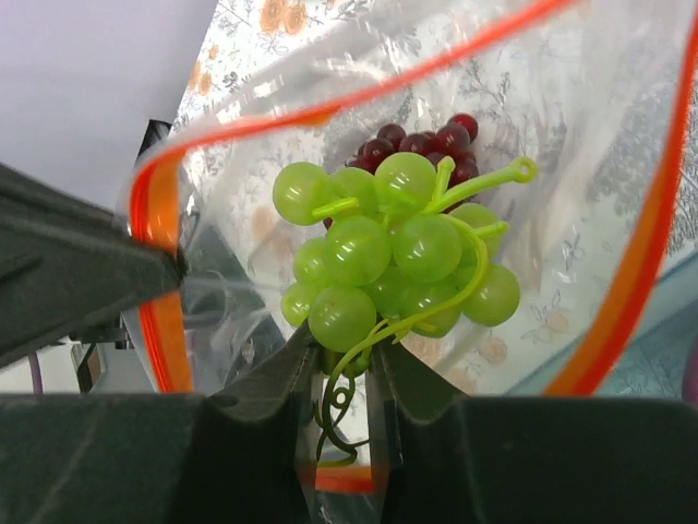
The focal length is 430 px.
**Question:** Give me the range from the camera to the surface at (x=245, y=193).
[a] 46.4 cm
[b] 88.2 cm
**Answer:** [a] 46.4 cm

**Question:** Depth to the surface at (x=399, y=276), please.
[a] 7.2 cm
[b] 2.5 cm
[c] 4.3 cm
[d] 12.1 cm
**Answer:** [d] 12.1 cm

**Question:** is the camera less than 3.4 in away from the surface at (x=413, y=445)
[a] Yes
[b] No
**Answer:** [a] Yes

